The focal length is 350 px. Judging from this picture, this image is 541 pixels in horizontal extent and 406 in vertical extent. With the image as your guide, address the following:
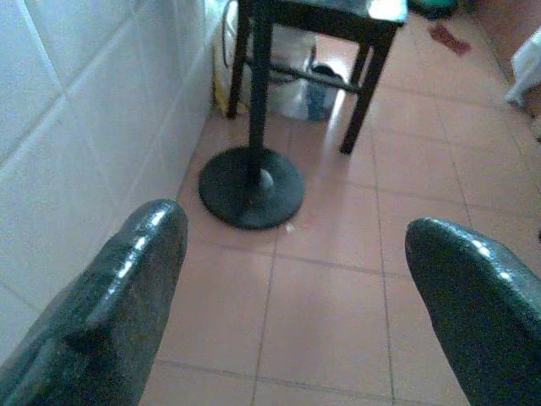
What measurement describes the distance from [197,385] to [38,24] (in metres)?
0.618

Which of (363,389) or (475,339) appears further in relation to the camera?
(363,389)

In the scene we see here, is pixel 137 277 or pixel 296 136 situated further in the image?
pixel 296 136

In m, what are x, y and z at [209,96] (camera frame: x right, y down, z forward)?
(-0.185, -0.309, 1.002)

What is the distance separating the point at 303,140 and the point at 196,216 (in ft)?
1.332

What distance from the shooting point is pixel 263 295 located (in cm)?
77.2

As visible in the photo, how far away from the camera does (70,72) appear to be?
1.178 feet

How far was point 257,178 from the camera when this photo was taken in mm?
882

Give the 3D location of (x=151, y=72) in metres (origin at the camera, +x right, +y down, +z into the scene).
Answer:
(-0.196, -0.210, 0.556)

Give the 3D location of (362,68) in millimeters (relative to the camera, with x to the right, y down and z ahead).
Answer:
(301, -446, 1150)

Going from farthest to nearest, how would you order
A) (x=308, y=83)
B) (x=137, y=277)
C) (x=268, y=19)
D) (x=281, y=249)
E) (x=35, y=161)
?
1. (x=308, y=83)
2. (x=281, y=249)
3. (x=268, y=19)
4. (x=35, y=161)
5. (x=137, y=277)

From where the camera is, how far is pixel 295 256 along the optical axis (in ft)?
2.728

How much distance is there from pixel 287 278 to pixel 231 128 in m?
0.489

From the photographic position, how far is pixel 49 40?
32.2cm

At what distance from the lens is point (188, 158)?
0.910m

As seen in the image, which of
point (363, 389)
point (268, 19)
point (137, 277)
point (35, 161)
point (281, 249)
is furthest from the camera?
point (281, 249)

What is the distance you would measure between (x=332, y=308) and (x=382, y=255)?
0.640 feet

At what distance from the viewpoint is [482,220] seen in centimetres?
95.0

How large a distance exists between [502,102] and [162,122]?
1.293 m

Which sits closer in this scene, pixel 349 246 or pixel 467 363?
pixel 467 363

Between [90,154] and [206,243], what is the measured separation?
431 mm

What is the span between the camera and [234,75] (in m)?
0.928

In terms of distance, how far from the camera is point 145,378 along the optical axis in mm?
77
